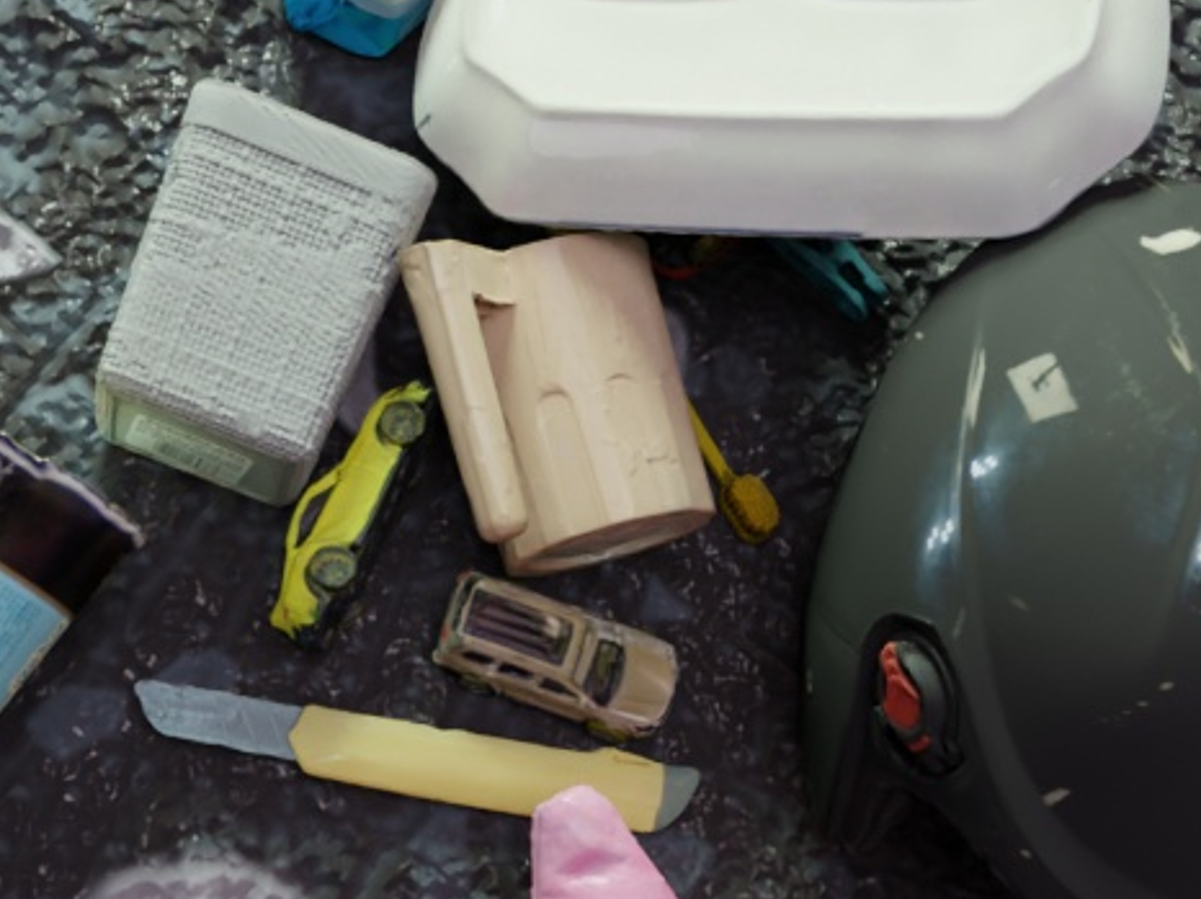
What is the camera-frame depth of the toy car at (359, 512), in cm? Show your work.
Edges: (411, 381), (296, 641)
Actual span across the line of sight: about 10.2 cm
Span in the image = sqrt((411 - 296)^2 + (641 - 381)^2) = 284 px
Focal length: about 2360 px
Distance = focal length * actual span / span in the image = 2360 * 10.2 / 284 = 84.8 cm
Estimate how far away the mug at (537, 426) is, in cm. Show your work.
Edges: (524, 243), (615, 558)
Actual span across the line of sight: about 11.6 cm
Span in the image = sqrt((615 - 524)^2 + (558 - 243)^2) = 328 px
Distance = focal length * actual span / span in the image = 2360 * 11.6 / 328 = 83.5 cm
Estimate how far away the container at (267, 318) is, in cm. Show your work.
Edges: (321, 119), (181, 472)
Actual span across the line of sight: about 13.4 cm
Span in the image = sqrt((321 - 181)^2 + (472 - 119)^2) = 380 px
Distance = focal length * actual span / span in the image = 2360 * 13.4 / 380 = 83.2 cm
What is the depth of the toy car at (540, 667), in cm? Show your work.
Edges: (444, 618), (672, 702)
Actual span across the line of sight: about 8.8 cm
Span in the image = sqrt((672 - 444)^2 + (702 - 618)^2) = 243 px
Distance = focal length * actual span / span in the image = 2360 * 8.8 / 243 = 85.5 cm
